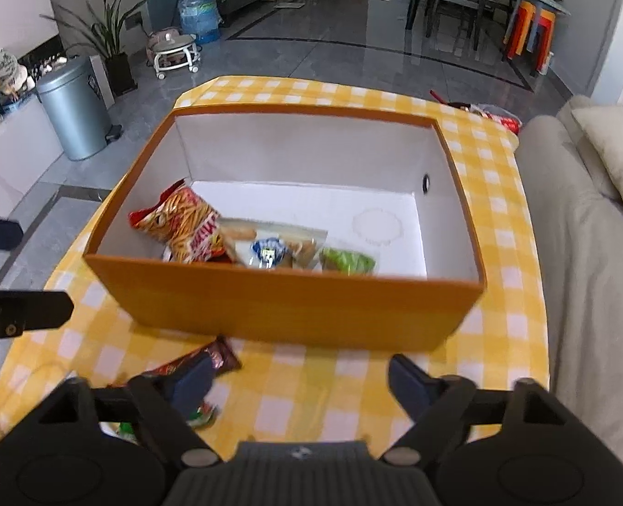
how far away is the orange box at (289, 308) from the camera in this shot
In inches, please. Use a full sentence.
The range from the camera to the orange box at (289, 308) is 9.6 in.
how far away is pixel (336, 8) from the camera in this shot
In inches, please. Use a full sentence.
The range from the camera to pixel (336, 8) is 104.2 in.
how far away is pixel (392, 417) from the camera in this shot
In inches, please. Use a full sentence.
The range from the camera to pixel (392, 417) is 10.2 in.
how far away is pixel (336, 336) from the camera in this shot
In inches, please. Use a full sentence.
The range from the camera to pixel (336, 336) is 10.9 in.
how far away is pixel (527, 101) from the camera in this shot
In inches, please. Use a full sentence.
The range from the camera to pixel (527, 101) is 64.7 in.
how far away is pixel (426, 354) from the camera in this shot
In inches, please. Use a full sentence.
The range from the camera to pixel (426, 354) is 11.6 in.
